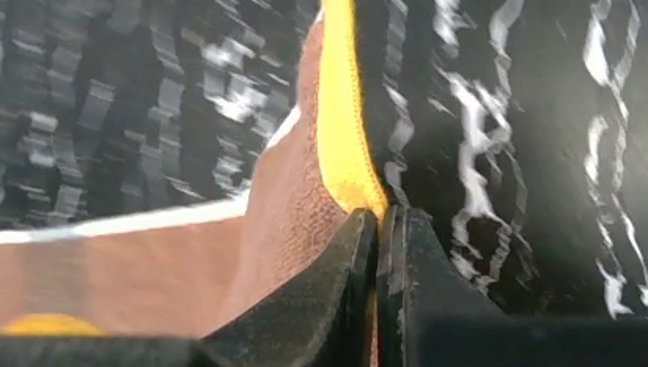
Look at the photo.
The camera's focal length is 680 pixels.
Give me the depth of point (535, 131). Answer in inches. ~11.3 inches
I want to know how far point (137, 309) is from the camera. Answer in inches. ~15.1 inches
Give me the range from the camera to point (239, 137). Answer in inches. ~14.1 inches
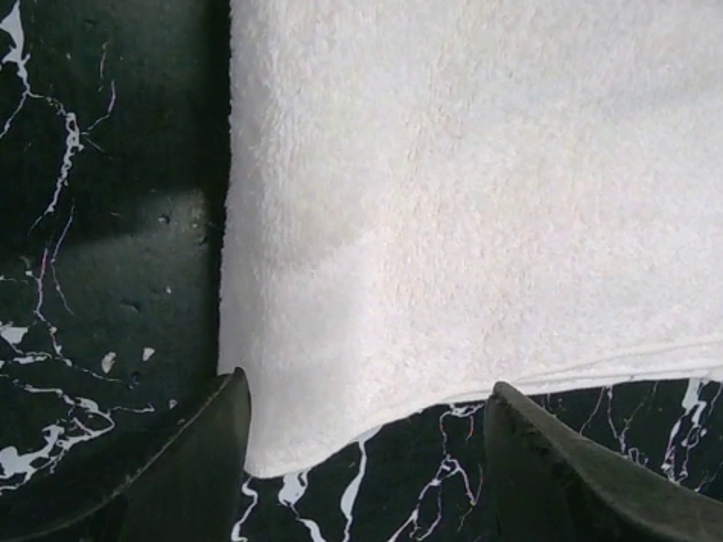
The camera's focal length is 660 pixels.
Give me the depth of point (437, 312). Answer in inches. ~9.0 inches
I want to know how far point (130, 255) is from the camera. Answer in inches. ~7.5 inches
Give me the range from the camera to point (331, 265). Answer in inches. ~7.5 inches
